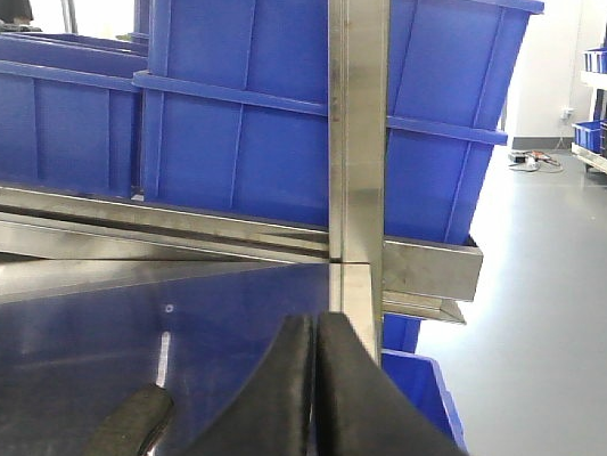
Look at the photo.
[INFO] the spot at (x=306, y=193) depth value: 0.734 m
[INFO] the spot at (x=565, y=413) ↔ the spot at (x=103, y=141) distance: 1.473 m
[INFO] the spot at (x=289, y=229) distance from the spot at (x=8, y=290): 0.312 m
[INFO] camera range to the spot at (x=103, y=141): 0.770 m
